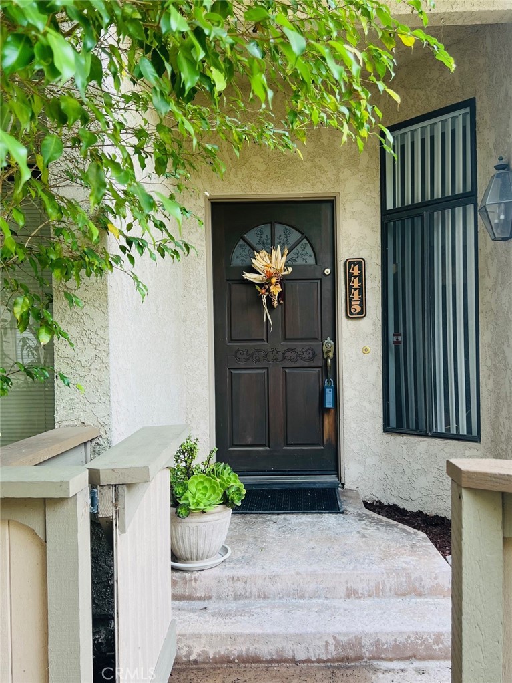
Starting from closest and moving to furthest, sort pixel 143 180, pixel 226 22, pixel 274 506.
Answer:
1. pixel 226 22
2. pixel 143 180
3. pixel 274 506

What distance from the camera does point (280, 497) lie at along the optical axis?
3354 millimetres

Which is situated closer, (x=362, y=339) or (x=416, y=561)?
(x=416, y=561)

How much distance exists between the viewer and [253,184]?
11.8 feet

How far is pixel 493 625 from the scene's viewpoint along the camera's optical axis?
1.04m

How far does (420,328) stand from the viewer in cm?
340

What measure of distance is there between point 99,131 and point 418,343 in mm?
2763

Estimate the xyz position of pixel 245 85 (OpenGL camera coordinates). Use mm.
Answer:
(-74, 1775, -3551)

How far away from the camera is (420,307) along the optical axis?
11.1 feet

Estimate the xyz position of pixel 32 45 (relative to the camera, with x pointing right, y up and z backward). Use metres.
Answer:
(-0.30, 0.40, -0.69)

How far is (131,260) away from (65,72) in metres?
0.87

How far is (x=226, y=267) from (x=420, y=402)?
1.64 metres

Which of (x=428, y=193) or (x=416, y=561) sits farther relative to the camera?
(x=428, y=193)

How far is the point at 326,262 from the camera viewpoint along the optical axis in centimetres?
368

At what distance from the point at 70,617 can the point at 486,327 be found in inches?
110

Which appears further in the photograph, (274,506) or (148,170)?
(274,506)

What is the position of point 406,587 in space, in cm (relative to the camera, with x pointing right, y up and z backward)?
(66, -109, -226)

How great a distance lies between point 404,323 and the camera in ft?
11.5

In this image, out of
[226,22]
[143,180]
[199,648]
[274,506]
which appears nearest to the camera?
[226,22]

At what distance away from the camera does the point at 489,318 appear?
3.06 m

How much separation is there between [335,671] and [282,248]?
8.50ft

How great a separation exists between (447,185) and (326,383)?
153 cm

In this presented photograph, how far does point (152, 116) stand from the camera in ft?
9.72
